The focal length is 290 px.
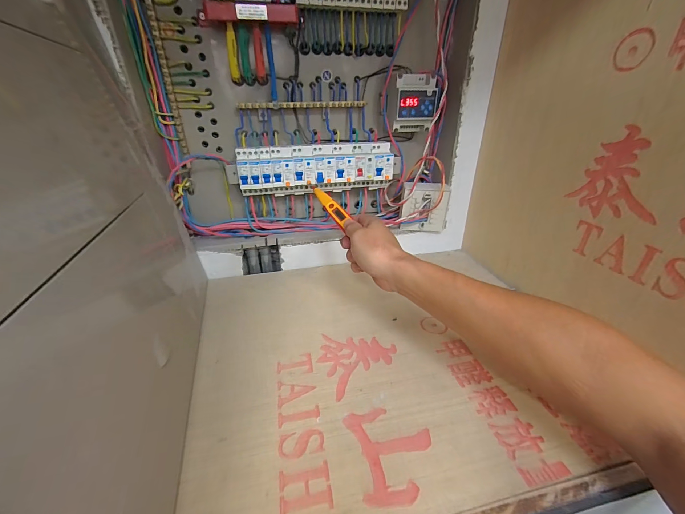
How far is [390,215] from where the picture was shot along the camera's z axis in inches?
23.66

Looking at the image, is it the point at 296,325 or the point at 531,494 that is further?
the point at 296,325

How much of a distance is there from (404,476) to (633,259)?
328 mm

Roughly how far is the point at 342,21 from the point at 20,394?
2.183ft

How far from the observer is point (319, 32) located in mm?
452

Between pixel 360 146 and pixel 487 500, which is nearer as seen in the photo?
pixel 487 500

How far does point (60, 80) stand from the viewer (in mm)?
415

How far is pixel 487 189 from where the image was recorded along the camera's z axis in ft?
1.700

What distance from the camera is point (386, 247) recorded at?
1.118 feet

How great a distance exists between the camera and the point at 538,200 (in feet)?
1.397

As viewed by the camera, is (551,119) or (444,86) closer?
(551,119)

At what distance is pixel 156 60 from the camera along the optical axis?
426 mm

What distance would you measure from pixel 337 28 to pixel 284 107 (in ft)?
0.465

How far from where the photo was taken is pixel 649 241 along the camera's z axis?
0.299 m

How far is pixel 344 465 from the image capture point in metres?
0.255

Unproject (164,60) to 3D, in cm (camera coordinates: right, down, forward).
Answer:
(-26.3, -29.0, 43.0)

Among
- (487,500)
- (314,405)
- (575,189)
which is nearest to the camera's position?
(487,500)

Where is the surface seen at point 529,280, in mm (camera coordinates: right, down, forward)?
(291, 36, 452)

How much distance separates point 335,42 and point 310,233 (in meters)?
0.312

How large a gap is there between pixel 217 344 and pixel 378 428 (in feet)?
0.751

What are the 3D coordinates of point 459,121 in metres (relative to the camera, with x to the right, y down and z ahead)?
(0.203, -0.234, 0.504)

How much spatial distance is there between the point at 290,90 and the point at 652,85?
1.481ft

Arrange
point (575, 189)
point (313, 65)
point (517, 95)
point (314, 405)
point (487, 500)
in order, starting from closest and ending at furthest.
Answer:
point (487, 500) → point (314, 405) → point (575, 189) → point (517, 95) → point (313, 65)
